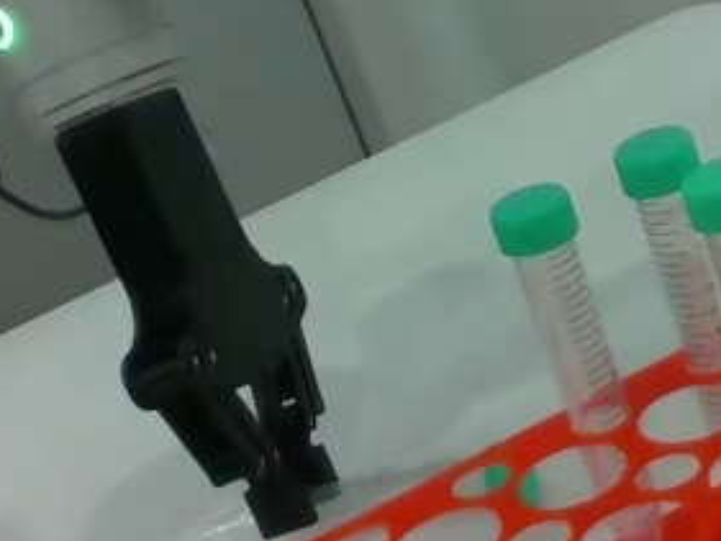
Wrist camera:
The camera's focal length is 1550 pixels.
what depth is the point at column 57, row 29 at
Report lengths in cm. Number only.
46.3
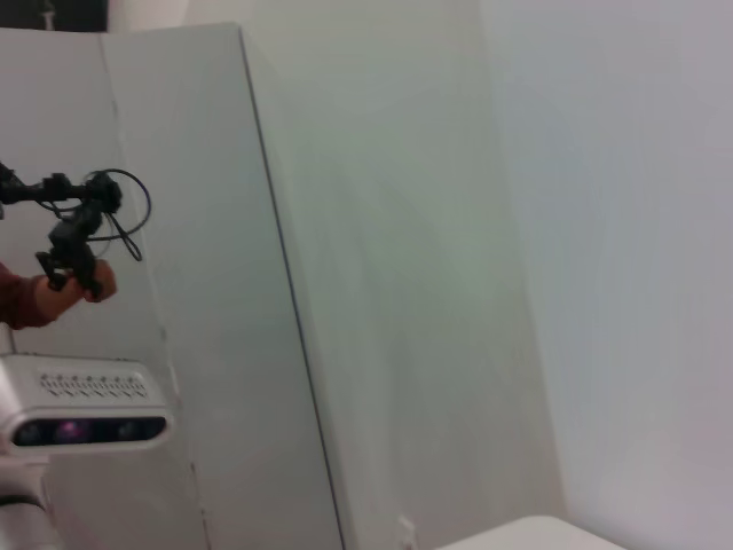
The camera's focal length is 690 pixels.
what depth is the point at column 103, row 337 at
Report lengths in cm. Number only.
168.4
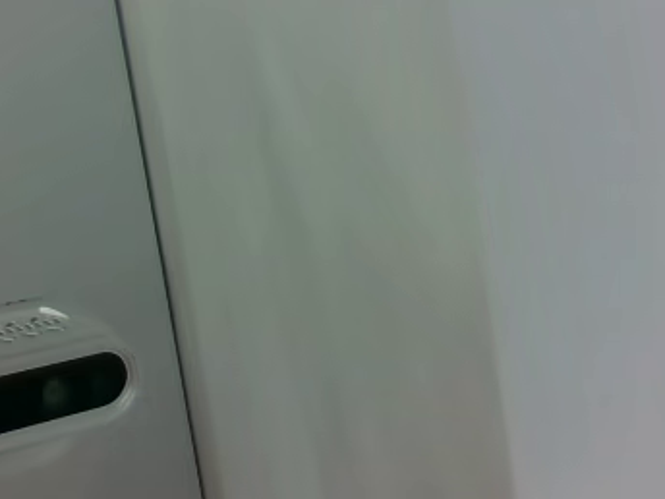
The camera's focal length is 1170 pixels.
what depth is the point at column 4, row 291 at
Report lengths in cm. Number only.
180.9
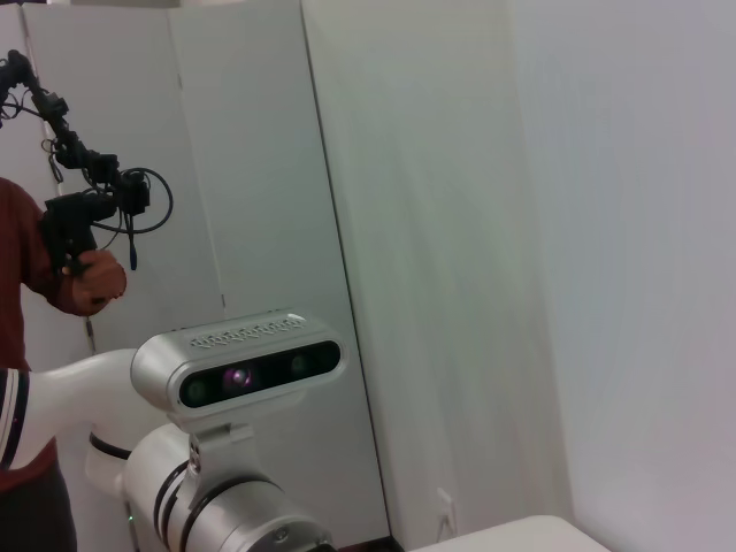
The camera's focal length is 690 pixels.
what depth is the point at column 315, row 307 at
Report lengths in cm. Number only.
187.9
